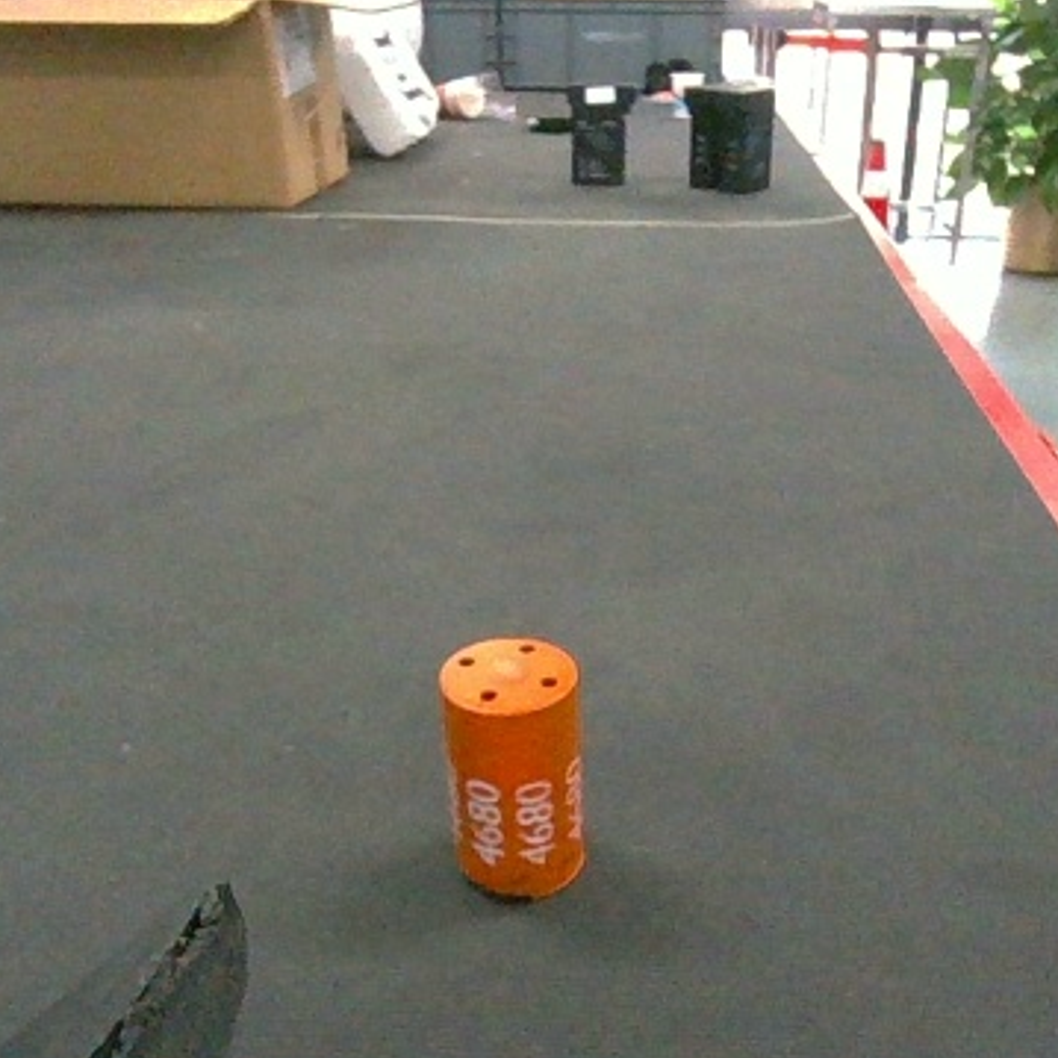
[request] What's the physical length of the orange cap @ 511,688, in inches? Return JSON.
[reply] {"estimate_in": 3.4}
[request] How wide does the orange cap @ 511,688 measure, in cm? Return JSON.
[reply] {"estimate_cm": 4.0}
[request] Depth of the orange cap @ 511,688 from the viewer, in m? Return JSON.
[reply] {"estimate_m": 0.369}
